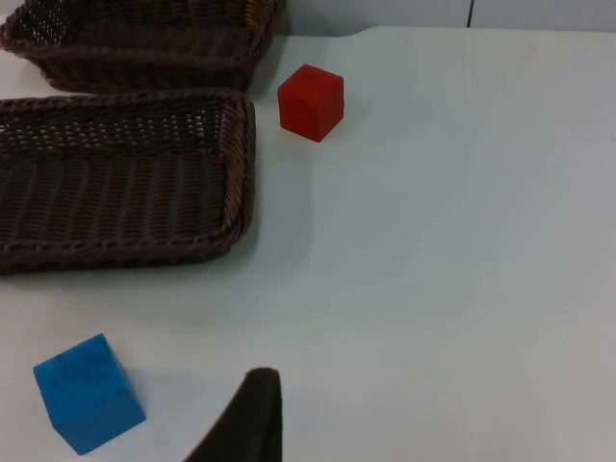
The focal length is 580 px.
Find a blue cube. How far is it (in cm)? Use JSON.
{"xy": [92, 406], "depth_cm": 36.9}
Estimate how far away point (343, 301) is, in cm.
46.6
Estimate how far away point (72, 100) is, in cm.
55.3
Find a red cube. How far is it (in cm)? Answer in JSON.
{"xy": [311, 98], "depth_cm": 56.0}
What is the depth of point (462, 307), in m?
0.456
